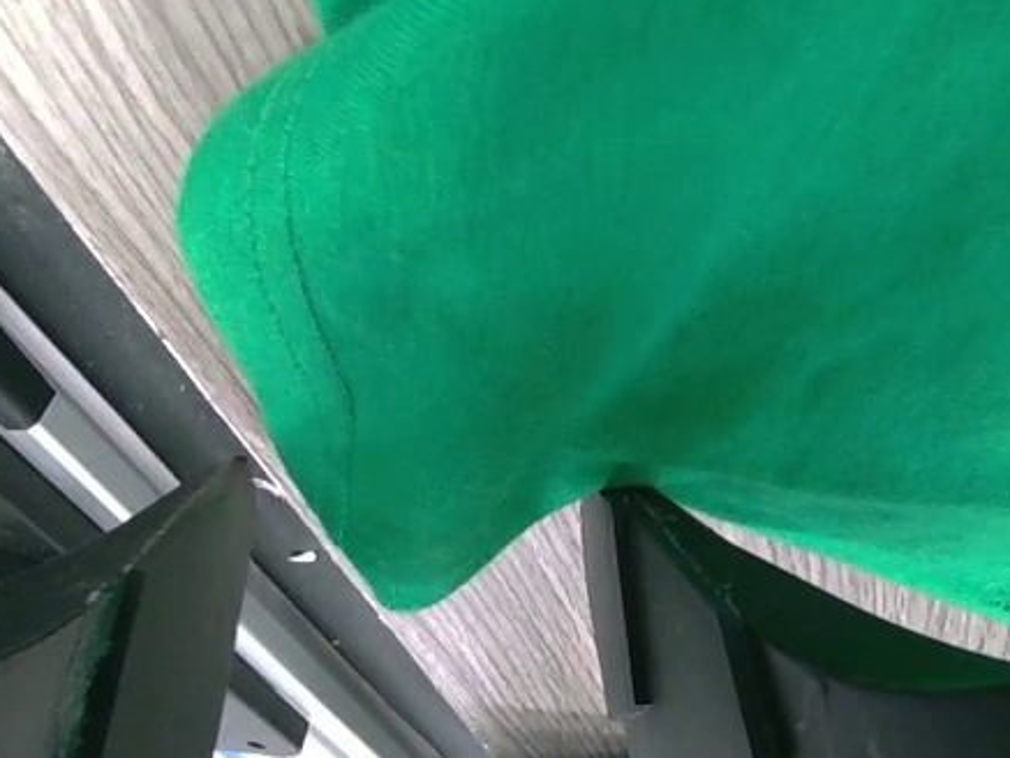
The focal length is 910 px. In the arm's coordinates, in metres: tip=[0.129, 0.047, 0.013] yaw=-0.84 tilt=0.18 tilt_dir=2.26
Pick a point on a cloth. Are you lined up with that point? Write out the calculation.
Cloth: at (717, 165)
Going straight down, the gripper lands at: (418, 487)
Offset right in the image: about 0.032 m
Offset up in the image: about 0.069 m
Image right, in the arm's axes = (cos(yaw), sin(yaw)) = (cos(-0.84), sin(-0.84)) = (0.667, -0.745)
Image up, in the arm's axes = (-sin(yaw), cos(yaw)) = (0.745, 0.667)
Move = offset right * image right + offset up * image up = 0.032 * (0.667, -0.745) + 0.069 * (0.745, 0.667) = (0.073, 0.022) m
New position = tip + move = (0.129, 0.047) + (0.073, 0.022) = (0.202, 0.069) m
Distance to move = sqrt(0.073^2 + 0.022^2) = 0.076 m
Lined up (within 0.02 m)? 0.076 >= 0.02, so no
